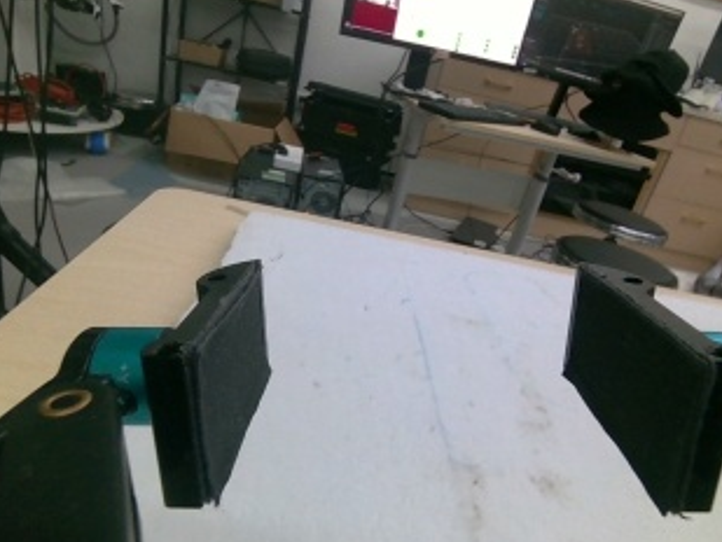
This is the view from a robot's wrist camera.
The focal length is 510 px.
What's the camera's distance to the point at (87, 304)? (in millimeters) Approx. 299 mm
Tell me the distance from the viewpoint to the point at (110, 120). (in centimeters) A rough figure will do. Approx. 255 cm
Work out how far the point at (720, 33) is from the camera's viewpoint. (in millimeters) Approx. 2886 mm
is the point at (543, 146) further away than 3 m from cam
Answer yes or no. No
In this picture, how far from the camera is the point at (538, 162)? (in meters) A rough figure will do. Approx. 2.09 m
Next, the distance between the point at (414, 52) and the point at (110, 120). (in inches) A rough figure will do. Approx. 64 in
